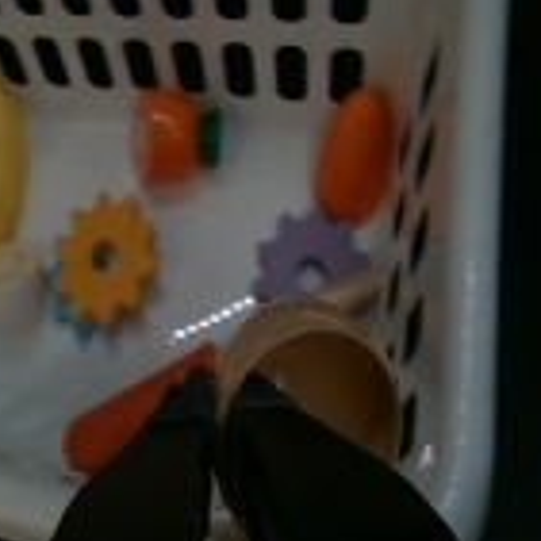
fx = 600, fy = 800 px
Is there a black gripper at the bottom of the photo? Yes, there is.
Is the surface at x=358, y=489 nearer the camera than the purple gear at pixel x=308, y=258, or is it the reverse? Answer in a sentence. In the comparison between the surface at x=358, y=489 and the purple gear at pixel x=308, y=258, the closer to the camera is the surface at x=358, y=489.
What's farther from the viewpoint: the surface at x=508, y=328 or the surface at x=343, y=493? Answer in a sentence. Given the surface at x=508, y=328 and the surface at x=343, y=493, the farther one from the lens is the surface at x=508, y=328.
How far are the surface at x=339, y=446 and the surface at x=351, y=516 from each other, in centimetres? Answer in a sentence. The surface at x=351, y=516 lies at a distance from the surface at x=339, y=446 of about 1.8 cm.
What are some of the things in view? Toy gears, orange toy pieces, a tan cup-like object, a white basket and a black gripper
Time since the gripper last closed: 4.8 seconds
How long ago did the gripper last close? 4.8 seconds ago
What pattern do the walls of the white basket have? The basket walls have rows of slotted holes.
